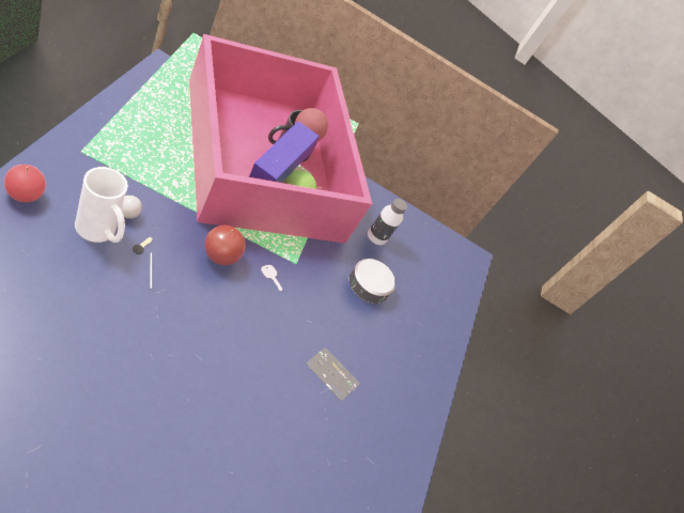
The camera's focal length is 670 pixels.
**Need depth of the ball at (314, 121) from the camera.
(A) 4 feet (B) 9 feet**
(A)

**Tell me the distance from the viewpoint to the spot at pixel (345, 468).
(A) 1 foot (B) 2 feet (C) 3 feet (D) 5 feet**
(C)

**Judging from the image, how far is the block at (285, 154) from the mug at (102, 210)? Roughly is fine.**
1 foot

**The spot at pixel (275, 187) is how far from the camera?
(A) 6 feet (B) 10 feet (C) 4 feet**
(C)

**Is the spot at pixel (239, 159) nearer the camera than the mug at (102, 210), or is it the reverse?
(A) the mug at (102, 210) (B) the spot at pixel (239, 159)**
(A)

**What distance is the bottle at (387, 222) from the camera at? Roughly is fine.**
4 feet

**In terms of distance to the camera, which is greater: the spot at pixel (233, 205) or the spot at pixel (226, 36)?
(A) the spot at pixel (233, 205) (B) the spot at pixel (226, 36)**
(B)

